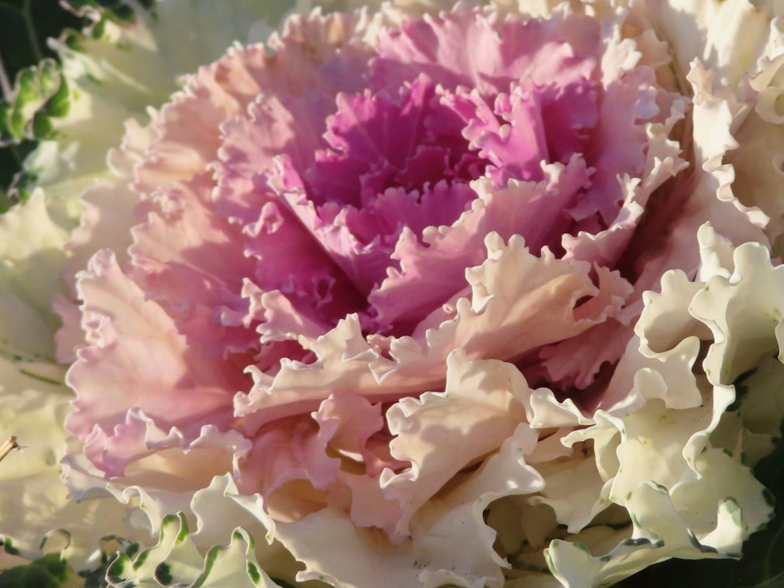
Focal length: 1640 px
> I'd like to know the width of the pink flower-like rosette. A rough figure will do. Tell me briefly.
Close to 150 mm.
